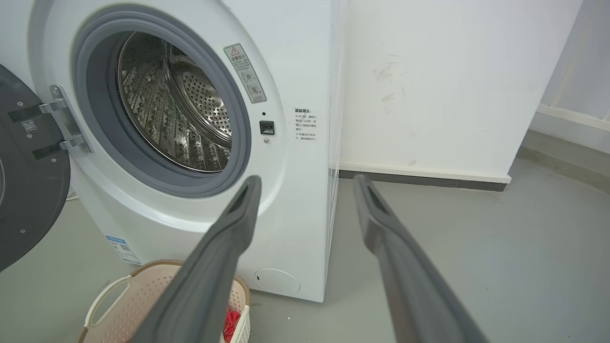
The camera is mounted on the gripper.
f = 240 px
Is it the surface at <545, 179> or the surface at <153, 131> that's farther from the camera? The surface at <545, 179>, by depth.
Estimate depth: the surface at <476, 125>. I'd estimate 850 millimeters.
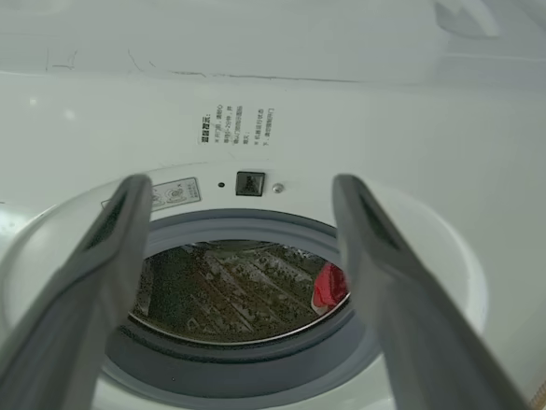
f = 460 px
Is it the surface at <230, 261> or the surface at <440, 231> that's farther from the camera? The surface at <230, 261>, by depth.
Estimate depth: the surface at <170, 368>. I'd estimate 605 millimeters.
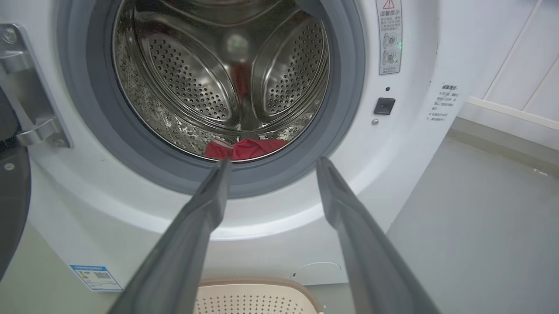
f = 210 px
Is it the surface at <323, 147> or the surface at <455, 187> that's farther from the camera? The surface at <455, 187>, by depth.
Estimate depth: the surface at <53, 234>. I'd estimate 334 millimeters.
